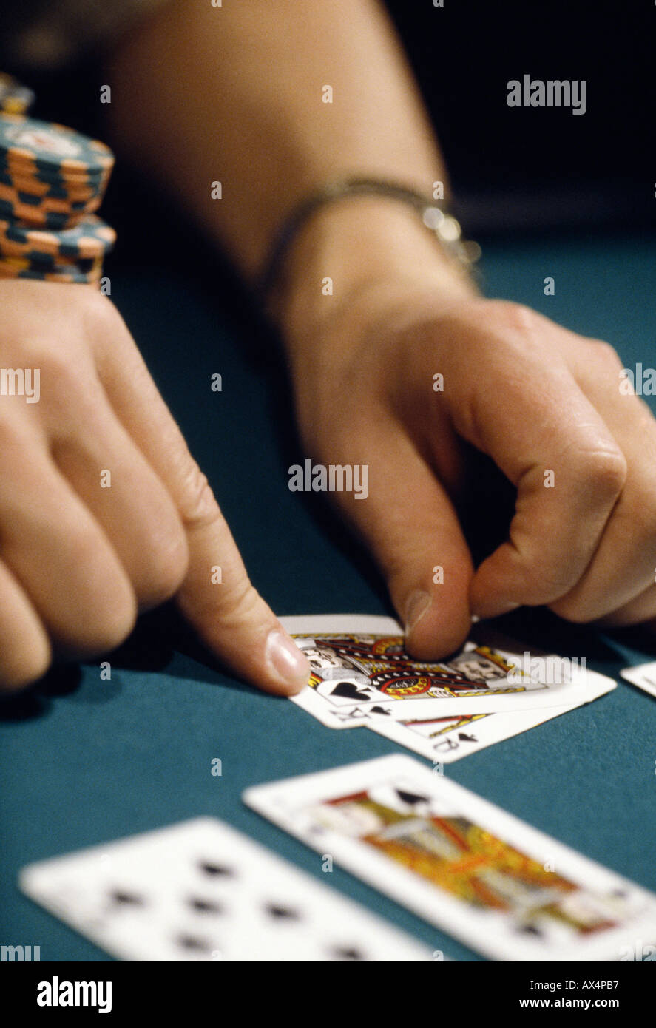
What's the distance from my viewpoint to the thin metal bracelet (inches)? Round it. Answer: 19 inches, roughly.
